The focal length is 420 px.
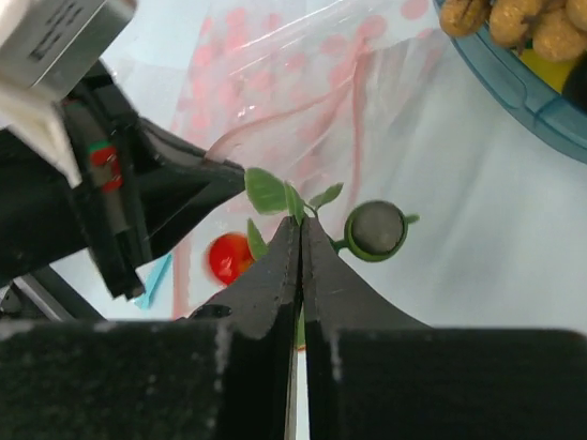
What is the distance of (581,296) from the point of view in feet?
0.819

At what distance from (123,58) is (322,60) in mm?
382

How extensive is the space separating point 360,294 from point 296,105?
364 millimetres

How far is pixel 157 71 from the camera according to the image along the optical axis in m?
0.593

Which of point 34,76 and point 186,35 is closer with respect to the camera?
point 34,76

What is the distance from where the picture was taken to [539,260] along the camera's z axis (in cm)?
26.8

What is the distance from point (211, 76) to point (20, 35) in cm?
42.8

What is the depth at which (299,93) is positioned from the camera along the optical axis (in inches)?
16.99

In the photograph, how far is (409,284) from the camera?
306mm

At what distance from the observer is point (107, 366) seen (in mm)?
40

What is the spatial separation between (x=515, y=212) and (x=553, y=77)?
9.0 centimetres

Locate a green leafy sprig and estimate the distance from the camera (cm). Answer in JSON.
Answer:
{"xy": [266, 191], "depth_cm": 17.0}

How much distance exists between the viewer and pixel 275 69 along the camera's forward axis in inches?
18.34

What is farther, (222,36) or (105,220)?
(222,36)

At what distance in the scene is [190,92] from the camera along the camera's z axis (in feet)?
1.750

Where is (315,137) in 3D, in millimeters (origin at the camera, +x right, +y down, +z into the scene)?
(21, -78, 399)

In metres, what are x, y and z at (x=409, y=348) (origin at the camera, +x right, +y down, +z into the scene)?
(0.011, 0.012, 0.040)

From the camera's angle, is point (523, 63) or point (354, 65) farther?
point (354, 65)
